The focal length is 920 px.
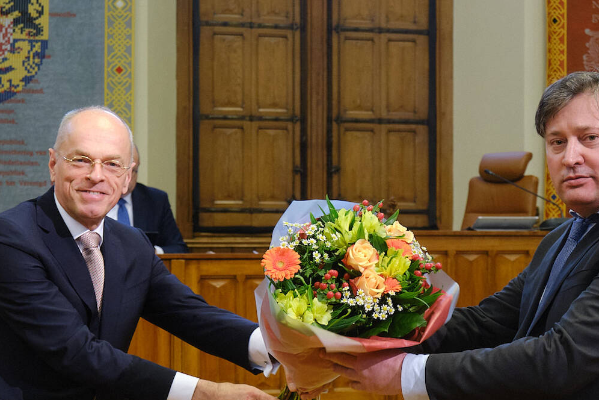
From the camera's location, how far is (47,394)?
204 cm

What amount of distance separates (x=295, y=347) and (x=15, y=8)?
234 inches

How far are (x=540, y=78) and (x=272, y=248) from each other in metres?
6.37

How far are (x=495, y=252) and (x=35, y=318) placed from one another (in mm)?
3202

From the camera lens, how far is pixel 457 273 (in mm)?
4721

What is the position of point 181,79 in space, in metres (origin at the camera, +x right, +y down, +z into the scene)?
(-0.96, -0.97, 7.63)

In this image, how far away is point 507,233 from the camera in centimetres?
480

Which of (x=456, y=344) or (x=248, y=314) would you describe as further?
(x=248, y=314)

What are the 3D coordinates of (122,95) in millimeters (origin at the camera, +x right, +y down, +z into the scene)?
(-1371, -806, 7273)

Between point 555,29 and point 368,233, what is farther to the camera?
point 555,29

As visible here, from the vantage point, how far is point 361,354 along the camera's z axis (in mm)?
1936

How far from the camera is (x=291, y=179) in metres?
7.80

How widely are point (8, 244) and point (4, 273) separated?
7cm

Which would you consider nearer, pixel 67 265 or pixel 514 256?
pixel 67 265

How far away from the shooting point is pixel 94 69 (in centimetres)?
724

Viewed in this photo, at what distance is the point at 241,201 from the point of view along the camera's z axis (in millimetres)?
7723

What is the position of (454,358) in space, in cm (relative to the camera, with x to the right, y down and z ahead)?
(32, 32, 186)

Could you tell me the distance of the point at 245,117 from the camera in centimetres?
778

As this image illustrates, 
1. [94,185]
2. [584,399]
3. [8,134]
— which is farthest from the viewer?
[8,134]

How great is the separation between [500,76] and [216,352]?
6.08m

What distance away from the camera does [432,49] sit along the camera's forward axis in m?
7.99

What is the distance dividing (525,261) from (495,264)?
6.9 inches

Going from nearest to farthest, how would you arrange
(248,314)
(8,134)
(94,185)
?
(94,185) → (248,314) → (8,134)
